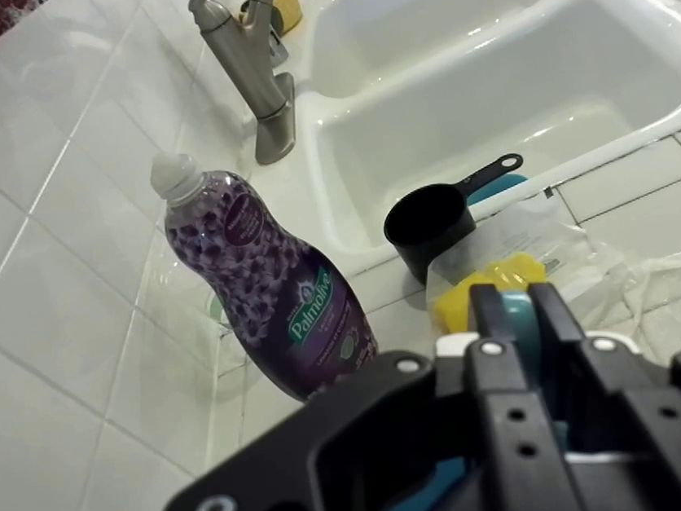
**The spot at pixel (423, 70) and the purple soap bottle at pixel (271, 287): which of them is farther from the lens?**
The spot at pixel (423, 70) is further.

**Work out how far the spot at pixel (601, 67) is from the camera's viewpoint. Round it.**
It's 84 cm away.

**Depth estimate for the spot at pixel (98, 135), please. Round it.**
The spot at pixel (98, 135) sits about 59 cm away.

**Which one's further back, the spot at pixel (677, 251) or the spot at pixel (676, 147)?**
I'd go with the spot at pixel (676, 147).

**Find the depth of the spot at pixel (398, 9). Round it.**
I'd estimate 115 cm.

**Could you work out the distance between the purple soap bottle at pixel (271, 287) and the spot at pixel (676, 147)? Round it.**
37 cm

